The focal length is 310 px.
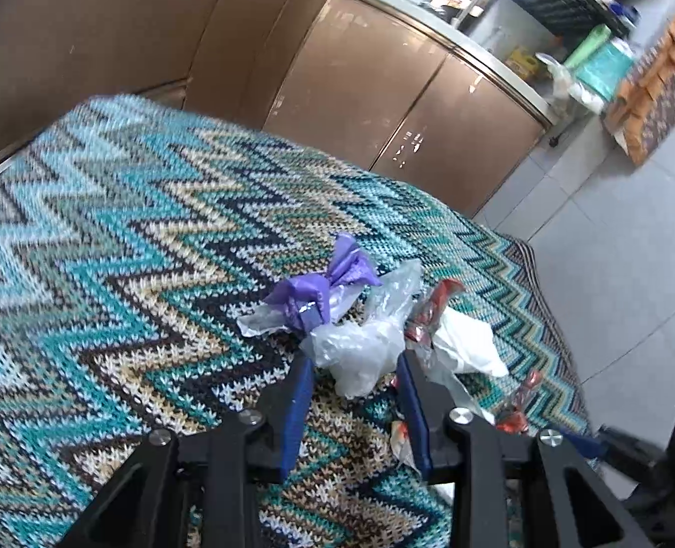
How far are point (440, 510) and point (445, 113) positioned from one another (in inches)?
42.45

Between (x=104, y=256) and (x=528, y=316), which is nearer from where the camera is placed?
(x=104, y=256)

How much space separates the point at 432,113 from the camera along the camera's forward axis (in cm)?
90.8

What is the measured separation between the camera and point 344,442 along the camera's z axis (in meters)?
0.129

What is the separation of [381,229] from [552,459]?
0.227 meters

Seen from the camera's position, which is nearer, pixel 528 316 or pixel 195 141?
pixel 195 141

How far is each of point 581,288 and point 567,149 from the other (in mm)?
448

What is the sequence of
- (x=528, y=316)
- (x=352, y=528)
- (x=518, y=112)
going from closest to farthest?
(x=352, y=528), (x=528, y=316), (x=518, y=112)

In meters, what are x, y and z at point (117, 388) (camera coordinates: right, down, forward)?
(-0.091, 0.046, 0.095)

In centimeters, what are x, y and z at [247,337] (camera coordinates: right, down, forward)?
(-4.4, 3.0, 14.2)

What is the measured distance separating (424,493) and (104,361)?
0.537 ft

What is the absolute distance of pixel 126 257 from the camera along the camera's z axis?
133mm

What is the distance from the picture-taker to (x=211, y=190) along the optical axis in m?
0.195

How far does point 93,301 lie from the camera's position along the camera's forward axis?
0.110 m

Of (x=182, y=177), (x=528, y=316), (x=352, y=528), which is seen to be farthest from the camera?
(x=528, y=316)

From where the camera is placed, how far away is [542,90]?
0.930 meters

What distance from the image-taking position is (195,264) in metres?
0.154

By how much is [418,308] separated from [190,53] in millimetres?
538

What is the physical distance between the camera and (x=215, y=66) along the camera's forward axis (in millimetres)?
485

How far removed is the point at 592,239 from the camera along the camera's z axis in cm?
66.1

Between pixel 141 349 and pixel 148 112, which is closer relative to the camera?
pixel 141 349

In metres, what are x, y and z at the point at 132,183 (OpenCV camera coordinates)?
(-0.135, -0.059, 0.163)

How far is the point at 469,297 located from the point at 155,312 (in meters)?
0.250
